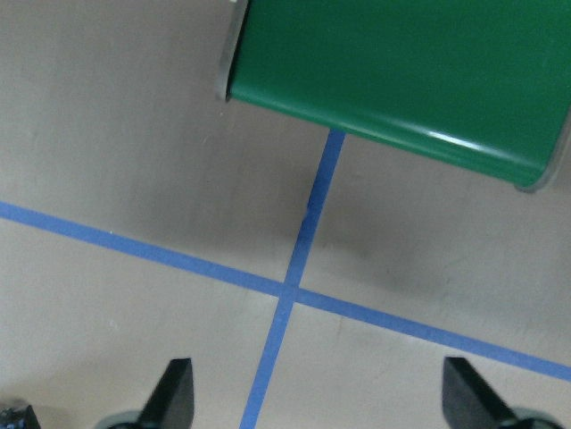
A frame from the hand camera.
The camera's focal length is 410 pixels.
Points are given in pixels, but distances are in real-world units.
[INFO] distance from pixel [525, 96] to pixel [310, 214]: 5.2 inches
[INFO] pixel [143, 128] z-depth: 10.0 inches
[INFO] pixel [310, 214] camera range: 10.3 inches
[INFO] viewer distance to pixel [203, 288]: 10.4 inches
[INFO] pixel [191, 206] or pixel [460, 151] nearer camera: Pixel [460, 151]
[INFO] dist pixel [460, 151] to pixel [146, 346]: 8.7 inches
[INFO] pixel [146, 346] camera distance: 10.6 inches
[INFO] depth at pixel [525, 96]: 7.3 inches
